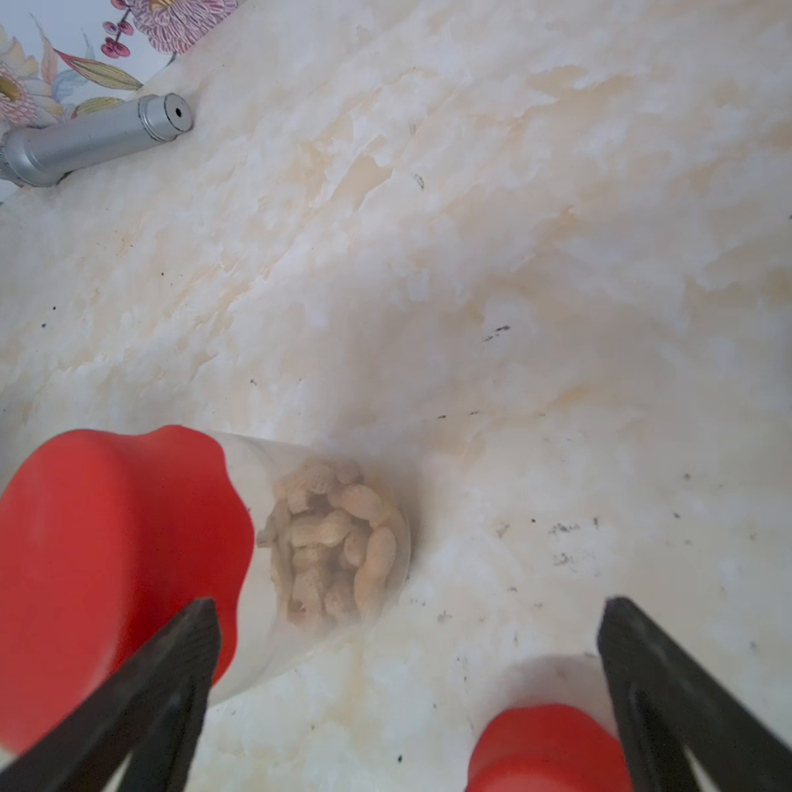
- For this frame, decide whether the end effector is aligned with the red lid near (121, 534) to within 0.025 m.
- No
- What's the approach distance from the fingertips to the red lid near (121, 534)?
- About 5 mm.
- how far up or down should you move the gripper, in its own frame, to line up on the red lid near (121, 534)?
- 20 mm up.
